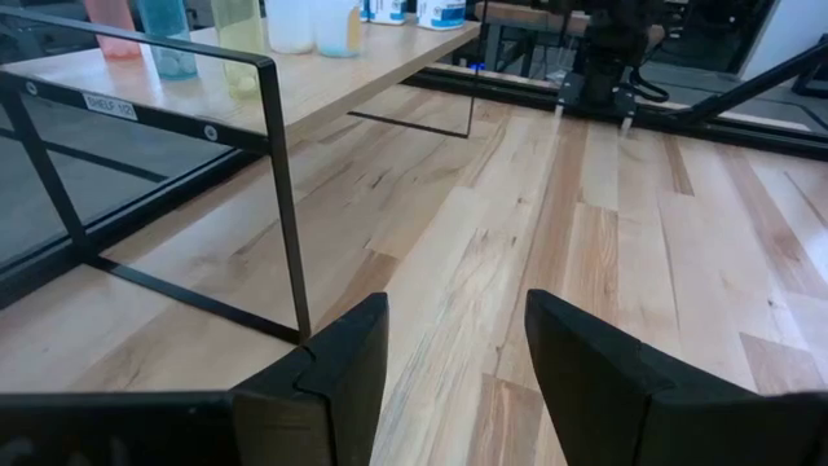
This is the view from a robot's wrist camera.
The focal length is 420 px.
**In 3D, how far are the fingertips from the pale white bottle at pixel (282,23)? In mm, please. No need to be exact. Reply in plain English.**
The pale white bottle at pixel (282,23) is located 291 mm from the end effector's fingertips.

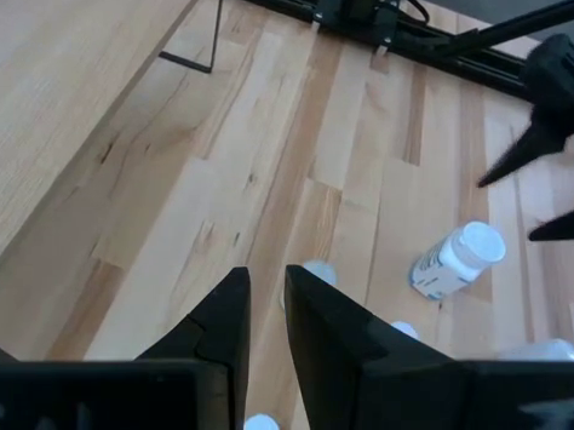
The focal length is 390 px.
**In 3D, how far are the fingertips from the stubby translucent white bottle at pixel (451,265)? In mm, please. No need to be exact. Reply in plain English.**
The stubby translucent white bottle at pixel (451,265) is located 303 mm from the end effector's fingertips.

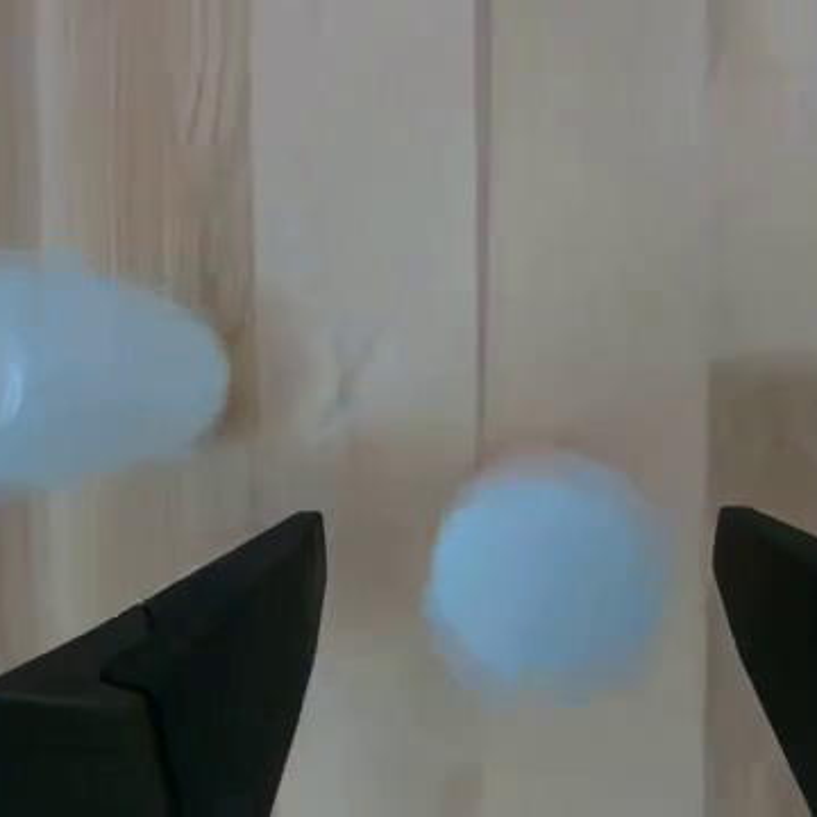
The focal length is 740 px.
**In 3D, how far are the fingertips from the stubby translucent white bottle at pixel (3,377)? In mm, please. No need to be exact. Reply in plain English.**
The stubby translucent white bottle at pixel (3,377) is located 71 mm from the end effector's fingertips.

